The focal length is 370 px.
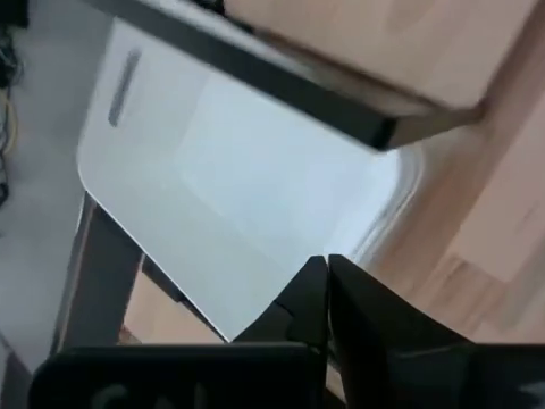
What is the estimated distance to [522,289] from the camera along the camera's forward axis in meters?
0.23

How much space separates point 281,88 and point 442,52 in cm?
14.3

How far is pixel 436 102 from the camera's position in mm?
211

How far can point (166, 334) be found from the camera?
1.375ft

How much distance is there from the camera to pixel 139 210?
0.916 ft

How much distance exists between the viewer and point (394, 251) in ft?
0.89

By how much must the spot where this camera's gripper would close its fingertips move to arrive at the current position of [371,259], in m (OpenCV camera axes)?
(0.062, 0.023, 0.173)

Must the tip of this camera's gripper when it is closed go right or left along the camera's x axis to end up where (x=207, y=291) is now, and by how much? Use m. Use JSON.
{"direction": "left", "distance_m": 0.056}

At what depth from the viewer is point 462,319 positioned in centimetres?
25.0

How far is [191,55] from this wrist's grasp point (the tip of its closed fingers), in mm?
88

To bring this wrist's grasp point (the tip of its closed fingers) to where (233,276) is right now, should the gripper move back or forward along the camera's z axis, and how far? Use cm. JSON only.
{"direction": "forward", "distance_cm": 14.9}

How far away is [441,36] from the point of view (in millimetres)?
205

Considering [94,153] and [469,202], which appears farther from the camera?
[94,153]

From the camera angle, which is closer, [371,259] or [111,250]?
[371,259]

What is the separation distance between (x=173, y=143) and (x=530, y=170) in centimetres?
27.5

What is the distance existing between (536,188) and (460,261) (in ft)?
0.22

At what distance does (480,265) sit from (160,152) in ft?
0.88

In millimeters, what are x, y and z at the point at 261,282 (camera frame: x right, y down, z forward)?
(-8, 56, 267)

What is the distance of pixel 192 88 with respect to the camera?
0.32m

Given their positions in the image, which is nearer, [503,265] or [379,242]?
[503,265]

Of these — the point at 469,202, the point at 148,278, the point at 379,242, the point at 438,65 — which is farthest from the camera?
the point at 148,278

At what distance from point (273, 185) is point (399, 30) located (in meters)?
0.14

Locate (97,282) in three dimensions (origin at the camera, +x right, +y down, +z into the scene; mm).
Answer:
(-227, 101, 486)

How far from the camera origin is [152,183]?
31.6 cm

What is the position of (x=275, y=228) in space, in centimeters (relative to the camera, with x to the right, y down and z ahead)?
(0.3, 2.0, 29.7)

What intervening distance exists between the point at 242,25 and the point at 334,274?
0.25 metres

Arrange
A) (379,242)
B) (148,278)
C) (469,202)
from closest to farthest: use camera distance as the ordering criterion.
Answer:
(469,202) → (379,242) → (148,278)
